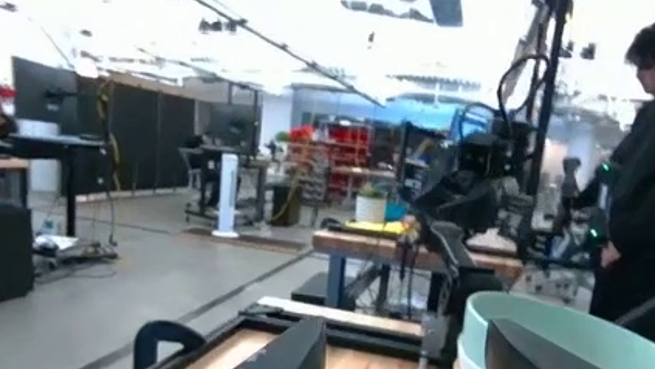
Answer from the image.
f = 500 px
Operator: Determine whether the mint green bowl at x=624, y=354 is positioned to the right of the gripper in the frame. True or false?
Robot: True.
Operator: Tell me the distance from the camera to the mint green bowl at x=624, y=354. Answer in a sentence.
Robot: From the lens, the mint green bowl at x=624, y=354 is about 35.8 centimetres away.
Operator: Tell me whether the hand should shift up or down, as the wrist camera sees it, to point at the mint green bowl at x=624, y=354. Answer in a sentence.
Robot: Pointing the TCP at the mint green bowl at x=624, y=354 means moving it in the image down.
